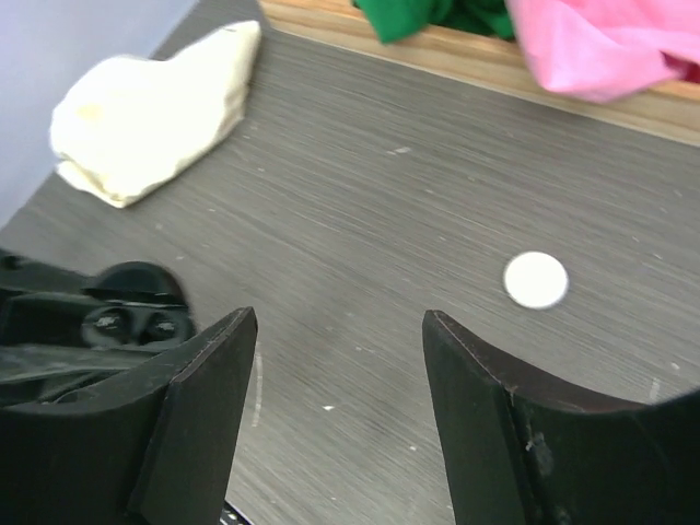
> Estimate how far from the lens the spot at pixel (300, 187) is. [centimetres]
47.3 cm.
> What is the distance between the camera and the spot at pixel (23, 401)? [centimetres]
20.0 cm.
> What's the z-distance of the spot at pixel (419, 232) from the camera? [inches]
16.5 in.
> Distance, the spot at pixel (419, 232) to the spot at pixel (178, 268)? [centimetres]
26.4 cm.
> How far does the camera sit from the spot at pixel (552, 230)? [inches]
15.2 in.
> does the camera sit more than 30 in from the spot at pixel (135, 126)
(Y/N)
N.
